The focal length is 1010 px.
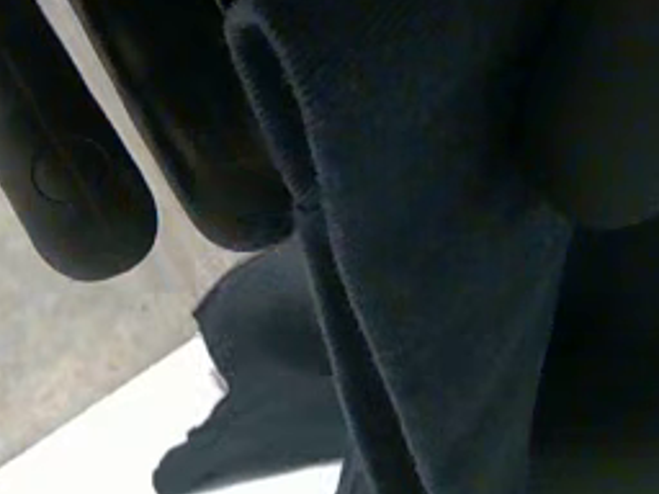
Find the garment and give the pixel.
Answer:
[413, 410]

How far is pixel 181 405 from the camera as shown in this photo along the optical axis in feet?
1.920

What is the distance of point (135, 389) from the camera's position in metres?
0.674

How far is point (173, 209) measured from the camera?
0.719m

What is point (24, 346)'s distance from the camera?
2.222ft

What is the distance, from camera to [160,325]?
716mm

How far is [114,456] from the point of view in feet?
1.844
